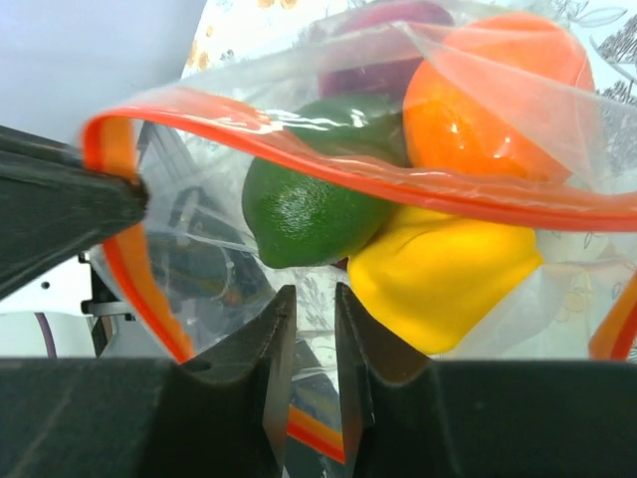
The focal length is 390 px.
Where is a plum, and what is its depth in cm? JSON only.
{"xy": [381, 79], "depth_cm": 17.4}
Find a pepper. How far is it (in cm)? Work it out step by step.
Location: (434, 269)
Edge pixels: (396, 213), (489, 311)
Size in pixels = √((489 - 396)² + (311 - 213)²) = 135 px
Actual size ≈ 6.1 cm
Depth = focal length · actual size / size in pixels = 390 · 6.1 / 135 = 17.6 cm
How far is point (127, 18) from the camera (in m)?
0.50
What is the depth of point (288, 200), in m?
0.16
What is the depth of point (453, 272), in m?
0.17
